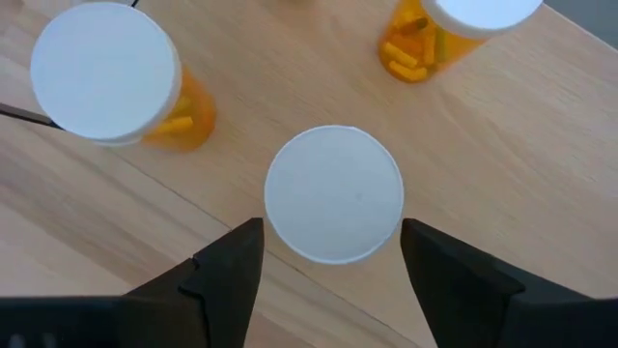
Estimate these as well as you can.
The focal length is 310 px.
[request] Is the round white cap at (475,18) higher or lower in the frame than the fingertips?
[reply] In the frame, the round white cap at (475,18) appears higher than the fingertips.
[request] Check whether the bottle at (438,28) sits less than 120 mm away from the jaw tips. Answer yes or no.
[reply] yes
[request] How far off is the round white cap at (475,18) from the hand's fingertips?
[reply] 8.7 cm in a straight line.
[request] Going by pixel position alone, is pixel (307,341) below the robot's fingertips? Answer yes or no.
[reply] Yes.
